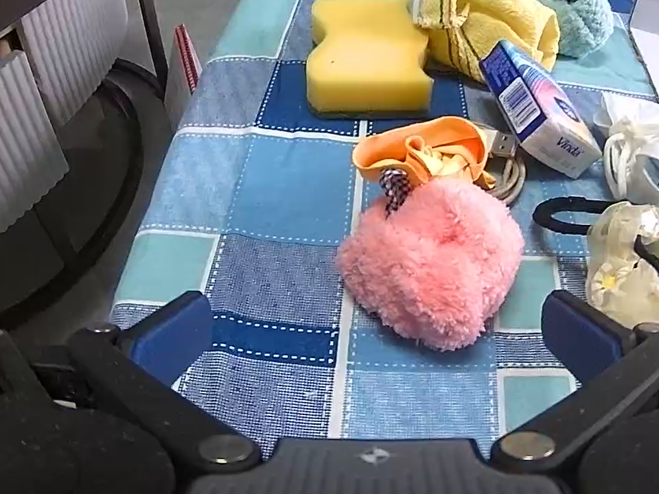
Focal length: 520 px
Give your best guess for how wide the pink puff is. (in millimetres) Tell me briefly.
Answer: Just about 60 millimeters.
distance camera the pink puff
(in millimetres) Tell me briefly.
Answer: Around 166 millimeters.
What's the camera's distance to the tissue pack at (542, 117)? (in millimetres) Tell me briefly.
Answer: About 221 millimeters from the camera.
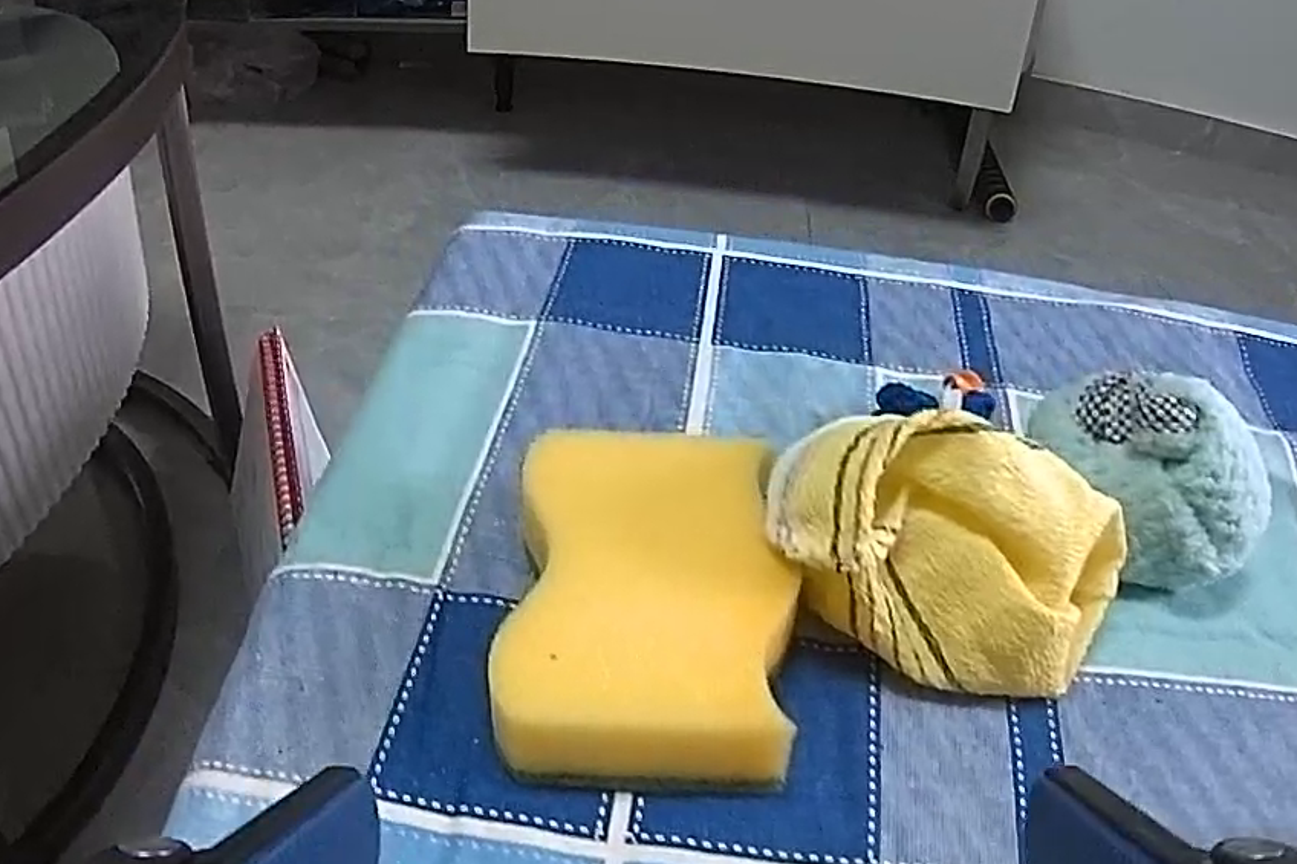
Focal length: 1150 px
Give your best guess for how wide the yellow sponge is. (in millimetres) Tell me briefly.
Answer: Just about 64 millimeters.
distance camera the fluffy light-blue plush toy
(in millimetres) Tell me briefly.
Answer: Around 298 millimeters.
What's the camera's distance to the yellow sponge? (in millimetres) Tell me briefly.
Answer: About 254 millimeters from the camera.
